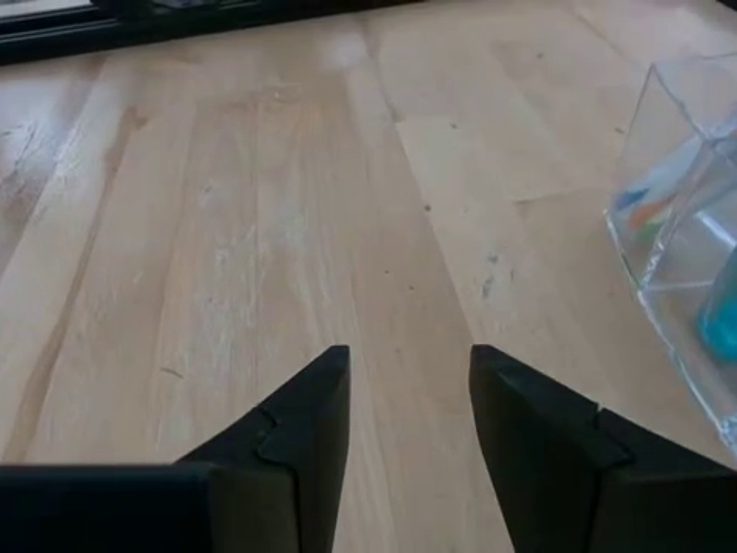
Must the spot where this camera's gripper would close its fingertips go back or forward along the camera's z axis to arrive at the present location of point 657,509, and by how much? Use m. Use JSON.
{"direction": "back", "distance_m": 0.060}

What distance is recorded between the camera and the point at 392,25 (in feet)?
1.475

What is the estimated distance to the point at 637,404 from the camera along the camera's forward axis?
18.8 centimetres

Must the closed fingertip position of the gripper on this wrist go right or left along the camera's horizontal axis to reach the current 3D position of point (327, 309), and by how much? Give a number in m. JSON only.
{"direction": "left", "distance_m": 0.028}

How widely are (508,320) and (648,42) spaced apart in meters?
0.304

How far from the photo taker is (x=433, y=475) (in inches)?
6.92

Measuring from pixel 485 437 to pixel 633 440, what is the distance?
0.034m

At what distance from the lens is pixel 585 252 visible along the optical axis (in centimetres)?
24.2

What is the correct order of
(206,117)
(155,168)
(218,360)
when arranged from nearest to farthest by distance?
(218,360), (155,168), (206,117)

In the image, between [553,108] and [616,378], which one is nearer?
[616,378]

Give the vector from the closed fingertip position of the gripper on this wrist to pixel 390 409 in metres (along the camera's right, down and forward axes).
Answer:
(0.000, 0.033, 0.085)

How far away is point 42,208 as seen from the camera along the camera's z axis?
0.996 ft

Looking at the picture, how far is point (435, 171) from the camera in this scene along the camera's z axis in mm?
295

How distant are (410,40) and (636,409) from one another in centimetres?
35.1

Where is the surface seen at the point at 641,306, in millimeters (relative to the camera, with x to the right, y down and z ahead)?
(120, 13, 218)

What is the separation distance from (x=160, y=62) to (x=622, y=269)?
412mm

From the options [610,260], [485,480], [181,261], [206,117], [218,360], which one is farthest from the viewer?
[206,117]

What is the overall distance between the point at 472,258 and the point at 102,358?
0.588 feet

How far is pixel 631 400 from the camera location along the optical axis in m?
0.189

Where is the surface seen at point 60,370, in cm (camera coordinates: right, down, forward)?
(-13.8, 4.2, 21.9)

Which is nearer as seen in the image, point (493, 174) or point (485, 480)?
point (485, 480)

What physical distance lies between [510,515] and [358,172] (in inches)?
9.54

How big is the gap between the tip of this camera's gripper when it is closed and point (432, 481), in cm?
8.5

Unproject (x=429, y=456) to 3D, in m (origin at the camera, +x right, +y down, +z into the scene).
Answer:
(0.022, 0.066, 0.181)

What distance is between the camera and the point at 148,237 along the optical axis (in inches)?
10.87

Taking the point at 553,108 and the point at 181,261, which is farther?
the point at 553,108

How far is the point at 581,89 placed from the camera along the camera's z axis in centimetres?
34.5
